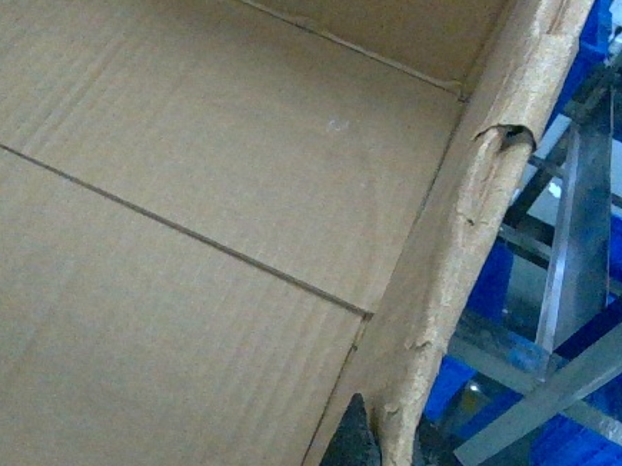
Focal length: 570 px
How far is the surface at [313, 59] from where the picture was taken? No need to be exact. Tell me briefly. 0.33 m from the camera.
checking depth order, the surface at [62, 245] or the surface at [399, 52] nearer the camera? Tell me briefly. The surface at [62, 245] is the nearer one.
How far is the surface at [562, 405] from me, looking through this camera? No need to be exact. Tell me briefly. The depth is 0.53 m.
